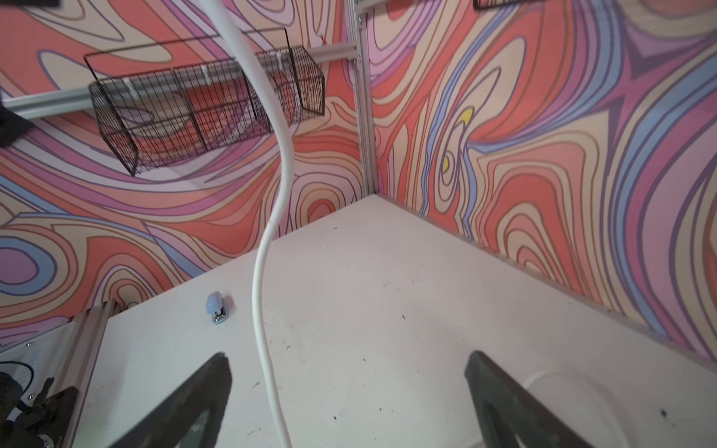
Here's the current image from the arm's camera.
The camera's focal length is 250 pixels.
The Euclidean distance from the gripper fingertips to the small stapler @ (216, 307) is 44.1 cm.
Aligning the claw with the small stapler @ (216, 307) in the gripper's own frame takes 24.0 cm to the left and 24.3 cm down.
